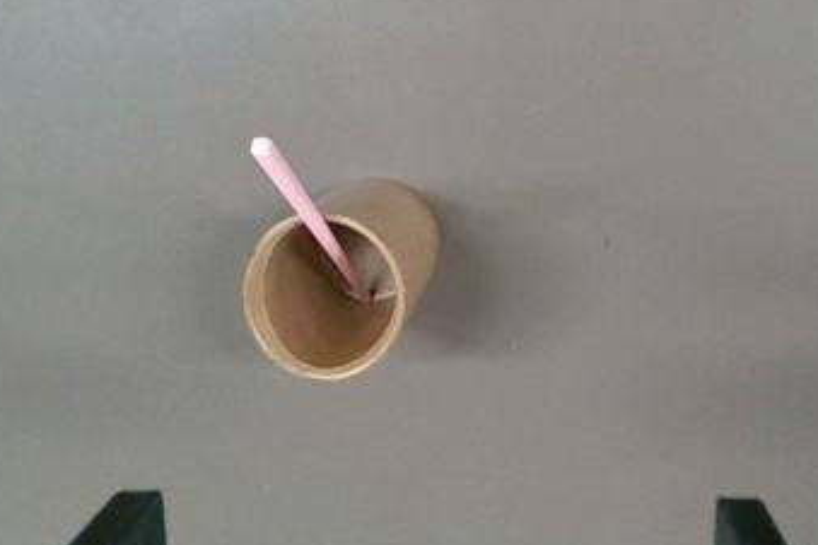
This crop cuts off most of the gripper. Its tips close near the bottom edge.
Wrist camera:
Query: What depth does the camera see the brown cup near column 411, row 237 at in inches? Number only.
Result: 20.2
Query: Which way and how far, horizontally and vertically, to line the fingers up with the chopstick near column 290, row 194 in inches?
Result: 3.3 to the left, 1.0 up
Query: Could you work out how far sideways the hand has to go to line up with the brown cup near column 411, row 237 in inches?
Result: 1.6 to the left
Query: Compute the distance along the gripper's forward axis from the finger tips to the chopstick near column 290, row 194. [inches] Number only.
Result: 10.0
